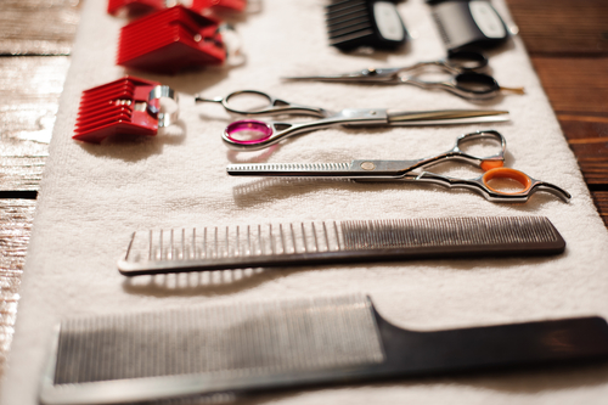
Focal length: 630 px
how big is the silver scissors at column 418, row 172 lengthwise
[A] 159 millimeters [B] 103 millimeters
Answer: A
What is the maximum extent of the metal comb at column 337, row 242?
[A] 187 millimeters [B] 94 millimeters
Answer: A
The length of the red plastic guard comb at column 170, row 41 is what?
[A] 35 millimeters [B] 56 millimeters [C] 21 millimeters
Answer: B
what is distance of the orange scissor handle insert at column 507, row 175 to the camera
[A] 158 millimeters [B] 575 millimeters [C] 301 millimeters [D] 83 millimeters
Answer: C
